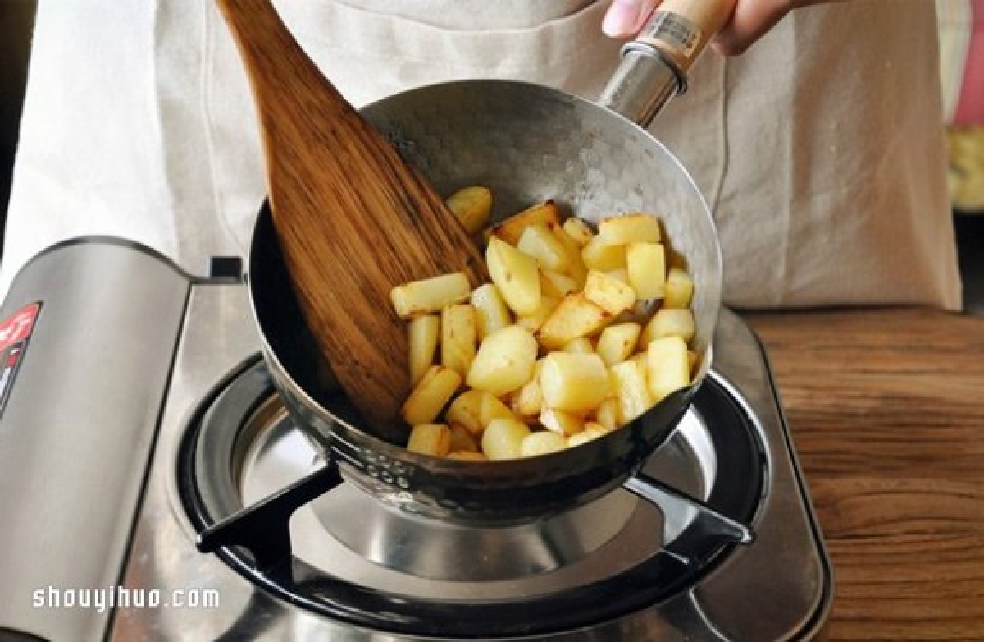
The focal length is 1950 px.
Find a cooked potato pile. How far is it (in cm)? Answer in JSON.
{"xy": [545, 334], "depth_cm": 72.4}
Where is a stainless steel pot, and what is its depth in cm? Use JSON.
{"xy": [519, 178], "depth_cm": 77.4}
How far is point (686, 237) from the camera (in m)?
0.731
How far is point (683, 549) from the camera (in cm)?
70.9
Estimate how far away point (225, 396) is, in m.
0.777
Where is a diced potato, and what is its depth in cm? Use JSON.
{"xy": [430, 294], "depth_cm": 73.0}
